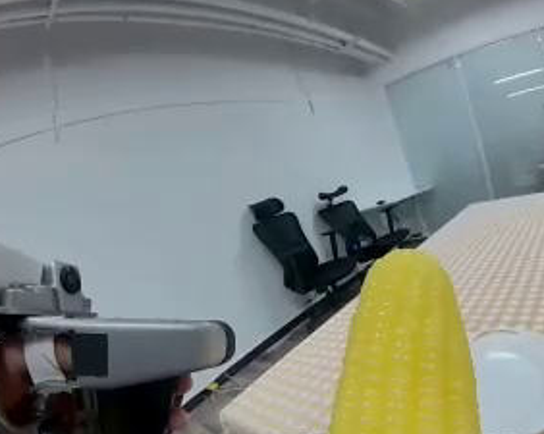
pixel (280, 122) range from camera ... 3.11 meters
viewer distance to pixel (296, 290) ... 2.44 meters
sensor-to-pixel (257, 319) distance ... 2.46 meters
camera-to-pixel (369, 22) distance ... 3.97 meters
